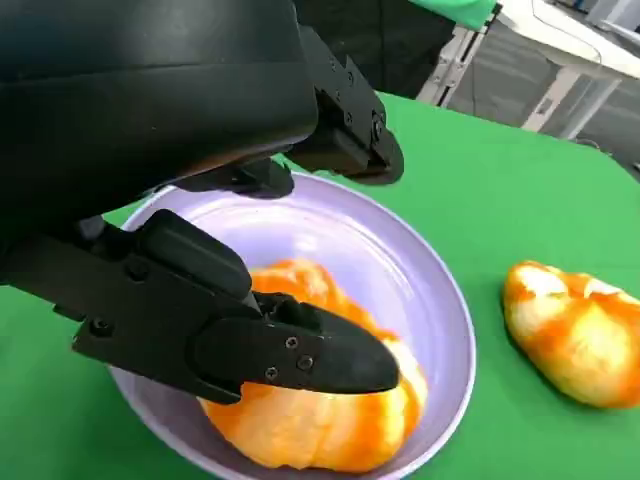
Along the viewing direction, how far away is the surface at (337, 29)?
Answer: 83.9 centimeters
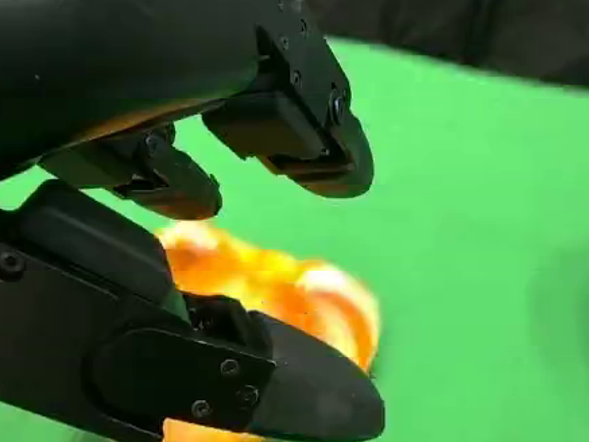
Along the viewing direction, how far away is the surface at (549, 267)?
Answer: 26.8 centimeters
